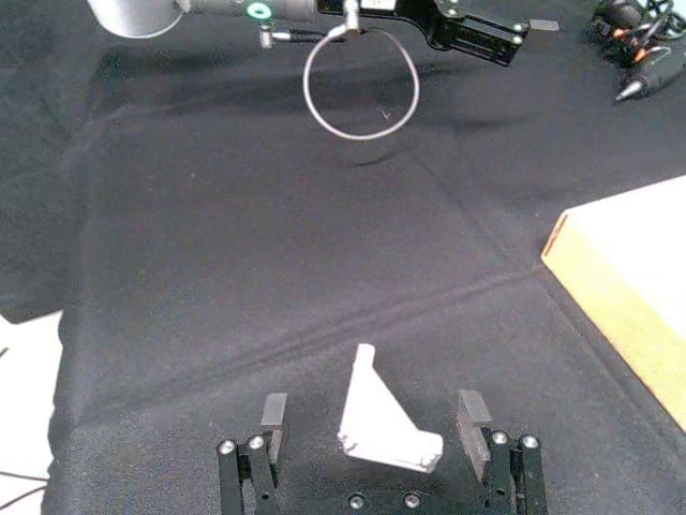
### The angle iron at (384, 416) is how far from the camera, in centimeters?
16.6

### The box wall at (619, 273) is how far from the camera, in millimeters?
206

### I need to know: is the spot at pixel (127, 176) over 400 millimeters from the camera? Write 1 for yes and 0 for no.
0

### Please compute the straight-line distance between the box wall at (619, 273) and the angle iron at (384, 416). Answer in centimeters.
13.8

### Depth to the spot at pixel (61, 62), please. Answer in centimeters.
69.8

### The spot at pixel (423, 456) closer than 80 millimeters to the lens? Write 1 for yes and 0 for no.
0

